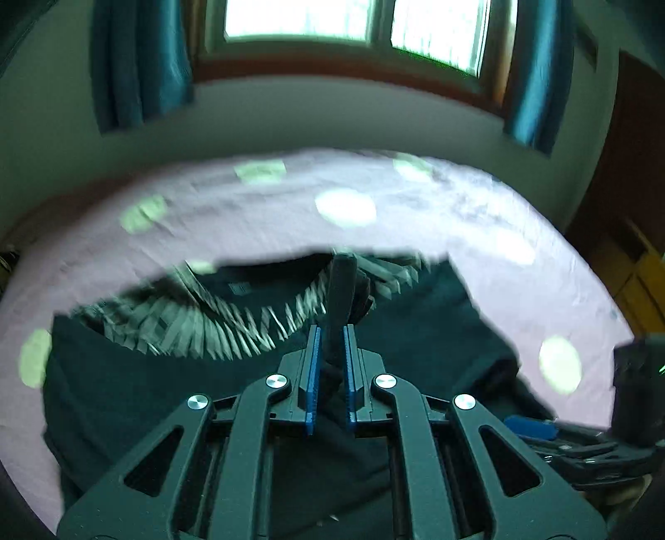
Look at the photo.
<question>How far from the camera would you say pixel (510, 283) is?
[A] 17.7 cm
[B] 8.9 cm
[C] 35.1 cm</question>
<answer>[C] 35.1 cm</answer>
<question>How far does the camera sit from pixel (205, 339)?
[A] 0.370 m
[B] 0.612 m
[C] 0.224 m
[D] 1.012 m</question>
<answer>[C] 0.224 m</answer>
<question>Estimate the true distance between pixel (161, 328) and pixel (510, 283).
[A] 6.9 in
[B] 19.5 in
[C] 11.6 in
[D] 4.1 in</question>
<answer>[B] 19.5 in</answer>
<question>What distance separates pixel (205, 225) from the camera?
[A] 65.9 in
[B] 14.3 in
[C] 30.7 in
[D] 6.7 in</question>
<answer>[B] 14.3 in</answer>
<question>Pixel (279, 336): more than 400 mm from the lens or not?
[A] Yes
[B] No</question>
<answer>[B] No</answer>
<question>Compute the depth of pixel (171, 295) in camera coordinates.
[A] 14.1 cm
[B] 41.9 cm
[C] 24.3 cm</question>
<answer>[C] 24.3 cm</answer>
